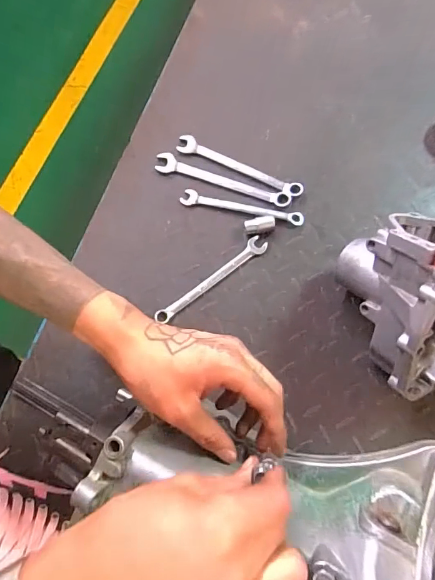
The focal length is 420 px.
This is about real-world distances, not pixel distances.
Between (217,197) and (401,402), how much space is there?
13.70 inches

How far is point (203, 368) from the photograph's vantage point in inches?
11.94

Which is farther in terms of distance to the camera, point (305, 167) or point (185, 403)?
point (305, 167)

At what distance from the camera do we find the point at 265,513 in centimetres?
23.8

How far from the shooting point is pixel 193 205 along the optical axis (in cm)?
57.9

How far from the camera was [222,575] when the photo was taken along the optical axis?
220 millimetres

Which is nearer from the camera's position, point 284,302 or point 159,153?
point 284,302

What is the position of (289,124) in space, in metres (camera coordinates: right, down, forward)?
(0.107, -0.250, 0.623)

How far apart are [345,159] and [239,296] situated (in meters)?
0.261

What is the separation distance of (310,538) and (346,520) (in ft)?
0.091

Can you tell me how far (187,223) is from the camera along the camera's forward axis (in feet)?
1.883

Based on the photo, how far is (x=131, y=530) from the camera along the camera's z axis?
0.779 feet

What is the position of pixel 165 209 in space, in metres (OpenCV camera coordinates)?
(-0.072, -0.112, 0.577)

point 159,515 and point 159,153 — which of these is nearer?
point 159,515

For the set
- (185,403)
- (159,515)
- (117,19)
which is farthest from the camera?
(117,19)

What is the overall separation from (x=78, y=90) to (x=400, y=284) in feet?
5.236

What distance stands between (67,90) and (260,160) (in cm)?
132.6

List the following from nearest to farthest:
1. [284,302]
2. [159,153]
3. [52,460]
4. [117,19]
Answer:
1. [52,460]
2. [284,302]
3. [159,153]
4. [117,19]

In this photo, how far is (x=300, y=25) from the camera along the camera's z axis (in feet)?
2.207

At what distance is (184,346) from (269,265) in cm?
26.7

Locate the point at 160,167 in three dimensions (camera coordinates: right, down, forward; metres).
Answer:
(-0.082, -0.175, 0.594)

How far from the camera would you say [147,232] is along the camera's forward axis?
0.565 m

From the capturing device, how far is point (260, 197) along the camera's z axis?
57.9 centimetres
